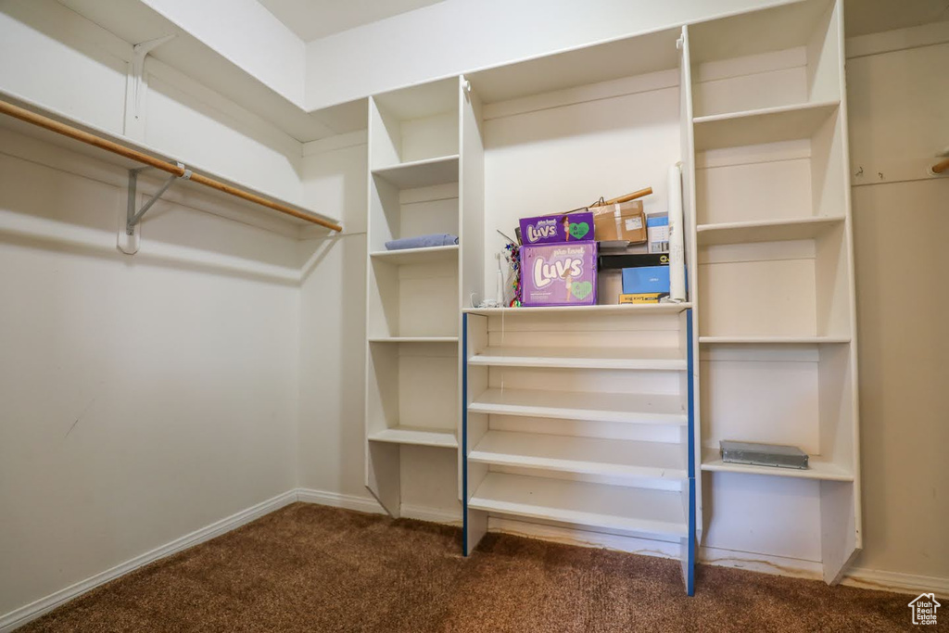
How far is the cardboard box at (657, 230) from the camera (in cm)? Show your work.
Endpoints: (657, 213), (658, 252)
Actual size ~ 16.3 cm
Apparent size = sqrt((658 - 657)**2 + (252 - 213)**2) = 39 px
Focal length ~ 400 px
Distance = focal length * actual size / apparent size = 400 * 16.3 / 39 = 167.2 cm
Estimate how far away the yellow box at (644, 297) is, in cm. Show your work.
Endpoints: (618, 296), (669, 295)
Actual size ~ 20.1 cm
Apparent size = sqrt((669 - 618)**2 + (296 - 295)**2) = 51 px
Distance = focal length * actual size / apparent size = 400 * 20.1 / 51 = 157.6 cm
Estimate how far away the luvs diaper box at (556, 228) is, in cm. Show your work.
Endpoints: (519, 231), (594, 225)
Actual size ~ 32.4 cm
Apparent size = sqrt((594 - 519)**2 + (231 - 225)**2) = 75 px
Distance = focal length * actual size / apparent size = 400 * 32.4 / 75 = 172.8 cm
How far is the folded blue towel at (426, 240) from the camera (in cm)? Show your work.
Endpoints: (384, 245), (458, 238)
Actual size ~ 35.1 cm
Apparent size = sqrt((458 - 384)**2 + (245 - 238)**2) = 74 px
Distance = focal length * actual size / apparent size = 400 * 35.1 / 74 = 189.7 cm
